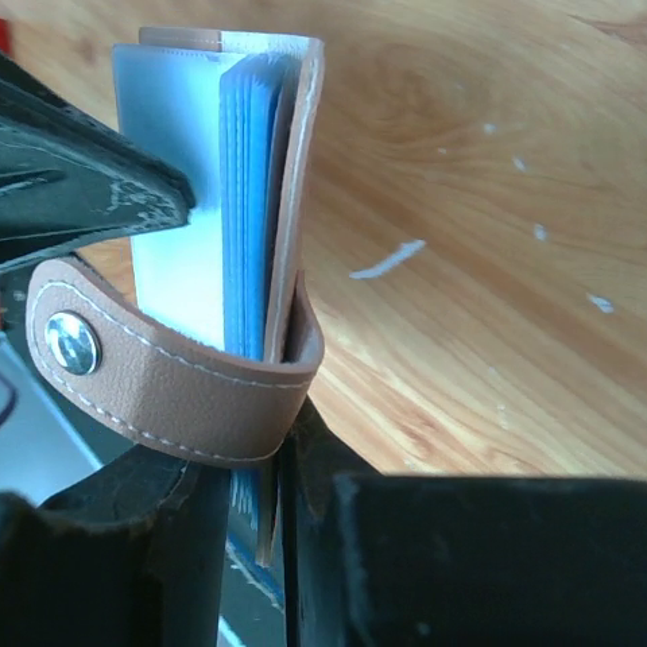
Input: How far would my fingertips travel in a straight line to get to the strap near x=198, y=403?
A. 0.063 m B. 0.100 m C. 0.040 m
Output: A
